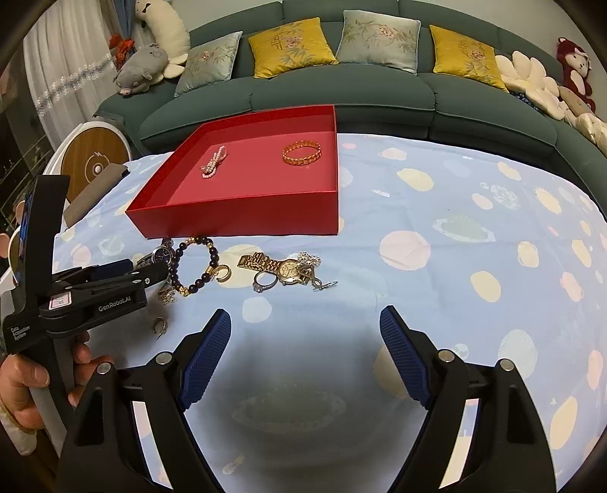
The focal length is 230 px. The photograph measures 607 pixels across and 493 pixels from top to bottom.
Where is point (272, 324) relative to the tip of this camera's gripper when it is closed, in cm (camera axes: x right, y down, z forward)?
(-2.5, 2.2, 3.9)

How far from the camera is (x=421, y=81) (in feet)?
2.189

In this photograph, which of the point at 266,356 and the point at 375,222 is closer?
the point at 266,356

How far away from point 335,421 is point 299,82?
0.990m

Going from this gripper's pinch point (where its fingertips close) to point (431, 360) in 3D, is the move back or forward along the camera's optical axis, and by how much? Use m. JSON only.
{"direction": "back", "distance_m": 0.059}

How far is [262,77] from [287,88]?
329 mm

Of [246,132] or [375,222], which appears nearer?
[375,222]

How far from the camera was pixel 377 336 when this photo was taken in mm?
151

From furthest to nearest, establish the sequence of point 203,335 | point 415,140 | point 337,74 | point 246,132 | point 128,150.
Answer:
1. point 128,150
2. point 337,74
3. point 246,132
4. point 415,140
5. point 203,335

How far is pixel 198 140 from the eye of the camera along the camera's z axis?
1.156 ft

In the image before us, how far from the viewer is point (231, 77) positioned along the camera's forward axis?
3.491 ft

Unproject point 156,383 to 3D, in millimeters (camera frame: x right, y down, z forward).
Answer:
(-48, 45, 55)

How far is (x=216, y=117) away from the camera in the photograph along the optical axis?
830 millimetres

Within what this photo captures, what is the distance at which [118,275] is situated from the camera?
19.1 cm

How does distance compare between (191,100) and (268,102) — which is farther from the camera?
(191,100)

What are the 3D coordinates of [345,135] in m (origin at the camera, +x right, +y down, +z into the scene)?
(0.068, -0.180, 0.346)

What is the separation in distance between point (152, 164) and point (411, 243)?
510 millimetres

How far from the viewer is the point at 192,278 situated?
0.672ft

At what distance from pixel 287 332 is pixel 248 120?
35.1 cm

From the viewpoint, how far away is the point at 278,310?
175 mm

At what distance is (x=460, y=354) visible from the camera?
0.420 feet

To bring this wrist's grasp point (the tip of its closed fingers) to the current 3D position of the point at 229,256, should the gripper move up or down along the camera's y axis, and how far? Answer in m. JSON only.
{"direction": "up", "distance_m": 0.026}

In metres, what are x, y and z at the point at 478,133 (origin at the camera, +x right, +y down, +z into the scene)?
(0.681, -0.437, 0.638)

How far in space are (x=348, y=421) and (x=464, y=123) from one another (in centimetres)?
96.0

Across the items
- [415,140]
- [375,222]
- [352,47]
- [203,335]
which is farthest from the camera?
[352,47]

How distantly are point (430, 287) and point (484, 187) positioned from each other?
0.189 meters

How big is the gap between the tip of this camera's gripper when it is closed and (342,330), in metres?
0.046
